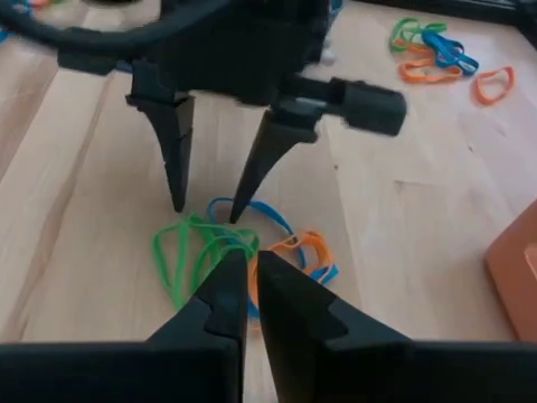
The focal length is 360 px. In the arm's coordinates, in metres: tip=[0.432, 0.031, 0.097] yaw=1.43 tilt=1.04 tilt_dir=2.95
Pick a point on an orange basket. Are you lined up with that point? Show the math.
Orange basket: at (529, 261)
Going straight down, the gripper lands at: (216, 361)
Error right in the picture ≈ 0.176 m
Error up in the picture ≈ 0.050 m
Picture right, in the arm's axes = (cos(yaw), sin(yaw)) = (cos(1.43), sin(1.43)) = (0.140, 0.990)
Picture up, in the arm's axes = (-sin(yaw), cos(yaw)) = (-0.990, 0.140)
Move = error right · picture right + error up · picture up = 0.176 · (0.140, 0.990) + 0.050 · (-0.990, 0.140) = (-0.025, 0.181) m
Target = tip + move = (0.432, 0.031) + (-0.025, 0.181) = (0.407, 0.212) m
Length of the move = √((-0.025)² + 0.181²) = 0.183 m
Lined up (within 0.02 m)? 0.183 ≥ 0.02, so no
